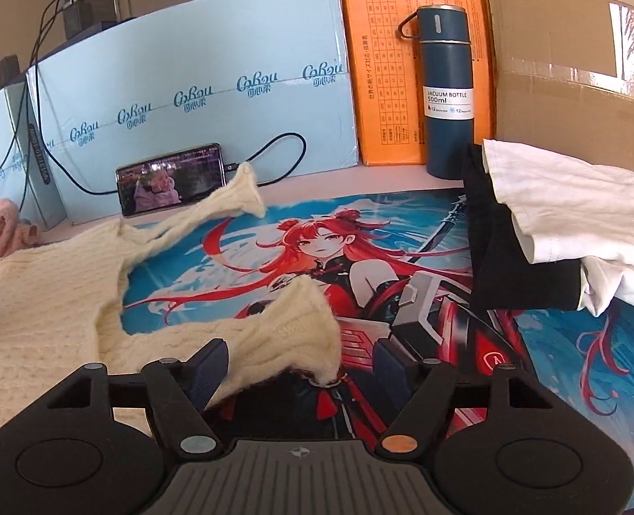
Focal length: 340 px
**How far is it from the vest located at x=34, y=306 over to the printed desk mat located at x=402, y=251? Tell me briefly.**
Straight line: 34.2 centimeters.

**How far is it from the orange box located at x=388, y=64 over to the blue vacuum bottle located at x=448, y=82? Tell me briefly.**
Straight line: 9.9 centimeters.

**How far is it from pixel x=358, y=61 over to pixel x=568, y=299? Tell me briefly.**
Straight line: 39.1 centimeters.

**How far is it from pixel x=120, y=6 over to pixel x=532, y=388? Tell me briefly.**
Straight line: 486.0 centimeters.

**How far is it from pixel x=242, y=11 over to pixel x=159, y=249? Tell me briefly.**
Straight line: 32.3 centimeters.

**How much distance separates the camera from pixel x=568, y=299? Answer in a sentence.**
That's 17.1 centimeters.

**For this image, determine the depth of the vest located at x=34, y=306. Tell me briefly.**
Roughly 24.0 centimeters.

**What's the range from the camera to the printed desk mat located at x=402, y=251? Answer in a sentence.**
The camera is 27.5 centimeters from the printed desk mat located at x=402, y=251.

